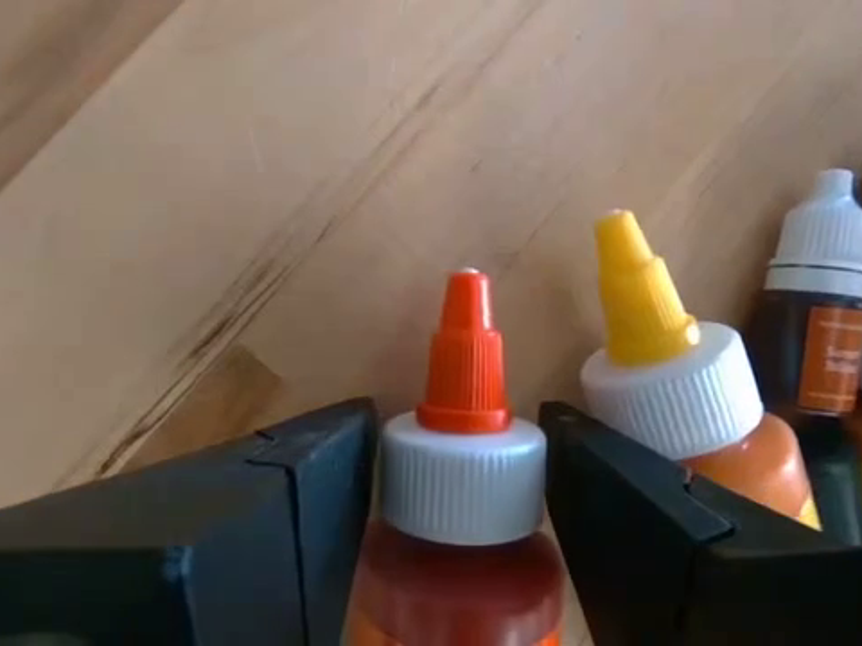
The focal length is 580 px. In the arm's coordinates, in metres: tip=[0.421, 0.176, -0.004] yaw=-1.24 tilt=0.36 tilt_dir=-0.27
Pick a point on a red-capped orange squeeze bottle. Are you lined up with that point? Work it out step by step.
Red-capped orange squeeze bottle: pixel (462, 494)
Going straight down, the gripper lands at: (464, 424)
Error right in the image ~ -0.009 m
Error up in the image ~ -0.002 m
Image right, in the arm's axes = (cos(yaw), sin(yaw)) = (cos(-1.24), sin(-1.24)) = (0.325, -0.946)
Image up, in the arm's axes = (-sin(yaw), cos(yaw)) = (0.946, 0.325)
Move = error right * image right + error up * image up = -0.009 * (0.325, -0.946) + (-0.002) * (0.946, 0.325) = (-0.005, 0.008) m
Target = tip + move = (0.421, 0.176) + (-0.005, 0.008) = (0.416, 0.184) m
Distance to move = sqrt((-0.005)**2 + 0.008**2) = 0.009 m
Lined up (within 0.02 m)? 0.009 < 0.02, so yes
